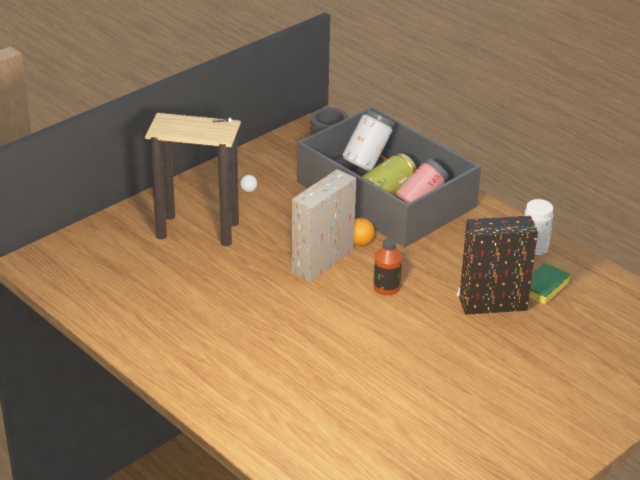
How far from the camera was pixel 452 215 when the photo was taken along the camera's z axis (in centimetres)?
335.8

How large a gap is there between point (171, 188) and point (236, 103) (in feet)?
1.228

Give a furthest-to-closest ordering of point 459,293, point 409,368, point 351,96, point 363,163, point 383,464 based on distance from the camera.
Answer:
point 351,96 → point 363,163 → point 459,293 → point 409,368 → point 383,464

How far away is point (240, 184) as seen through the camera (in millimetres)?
3442

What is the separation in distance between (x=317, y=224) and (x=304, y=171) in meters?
0.394

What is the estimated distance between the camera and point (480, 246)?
116.66 inches

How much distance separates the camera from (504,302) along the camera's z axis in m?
3.064

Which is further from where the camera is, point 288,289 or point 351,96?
point 351,96

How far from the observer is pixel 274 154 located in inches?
141.74

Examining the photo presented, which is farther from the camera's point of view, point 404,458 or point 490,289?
point 490,289

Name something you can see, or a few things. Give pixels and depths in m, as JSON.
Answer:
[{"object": "jar", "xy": [422, 181], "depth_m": 3.327}, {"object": "box", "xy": [323, 225], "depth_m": 3.107}]

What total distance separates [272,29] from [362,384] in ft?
11.392

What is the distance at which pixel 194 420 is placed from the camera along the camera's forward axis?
2782 mm

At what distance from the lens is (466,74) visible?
19.049 feet

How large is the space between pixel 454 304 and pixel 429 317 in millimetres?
76

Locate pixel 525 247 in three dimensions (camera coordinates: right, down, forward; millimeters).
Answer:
(446, 16, 2980)

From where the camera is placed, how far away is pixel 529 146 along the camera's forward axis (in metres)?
5.348

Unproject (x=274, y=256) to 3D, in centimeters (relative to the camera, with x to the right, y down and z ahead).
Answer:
(-10.7, 3.9, 323.7)
